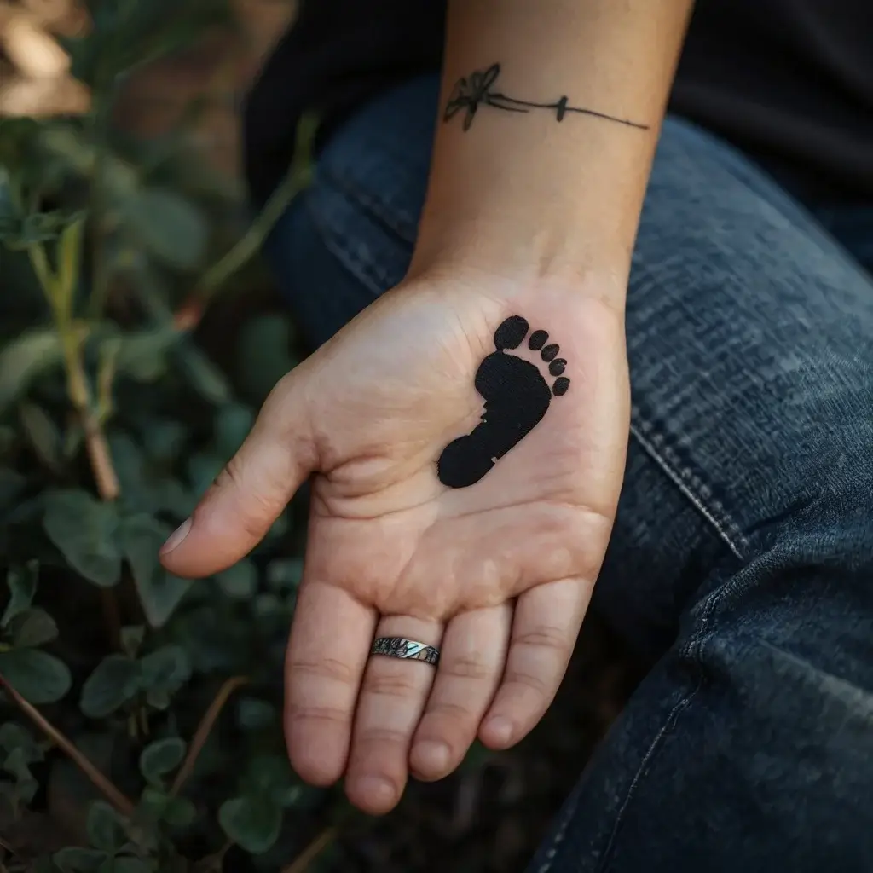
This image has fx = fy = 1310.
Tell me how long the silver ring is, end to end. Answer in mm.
Around 20 mm long.
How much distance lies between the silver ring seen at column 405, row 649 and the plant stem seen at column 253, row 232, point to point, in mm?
Around 187 mm, point to point.
